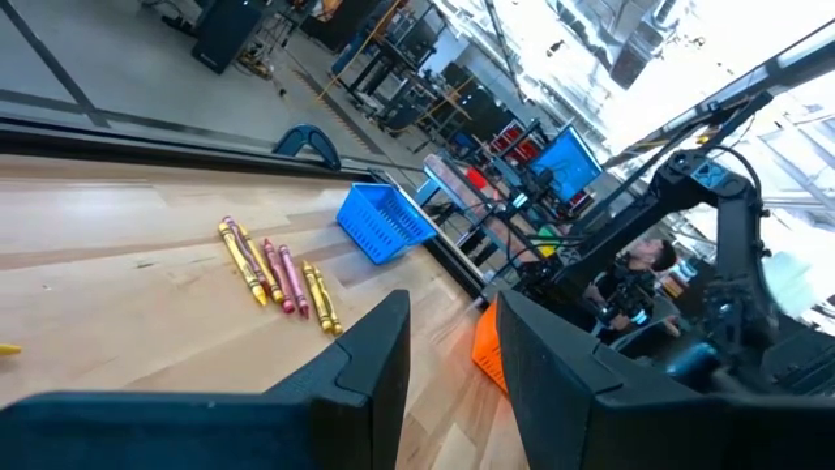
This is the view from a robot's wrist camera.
Is the yellow crayon @ 227,234 lost if only the left half of the frame is kept?
[a] yes
[b] no
b
If the red crayon @ 274,260 gets towed away from the middle of the image, which side goes first, left or right?
[a] left
[b] right
a
Is the yellow crayon @ 227,234 neither left of the centre nor in the exact middle of the photo?
[a] no
[b] yes
a
